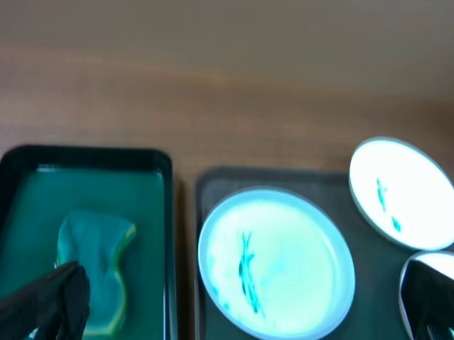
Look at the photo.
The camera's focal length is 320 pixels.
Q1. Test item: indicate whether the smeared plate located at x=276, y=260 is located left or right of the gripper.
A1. right

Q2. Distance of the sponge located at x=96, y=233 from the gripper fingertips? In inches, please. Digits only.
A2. 10.8

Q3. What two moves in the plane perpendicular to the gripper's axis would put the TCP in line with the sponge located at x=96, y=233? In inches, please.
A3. 6.0 left, 5.2 down

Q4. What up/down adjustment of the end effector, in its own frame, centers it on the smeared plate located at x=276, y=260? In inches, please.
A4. 7.7 down

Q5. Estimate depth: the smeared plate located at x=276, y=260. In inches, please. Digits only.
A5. 14.9

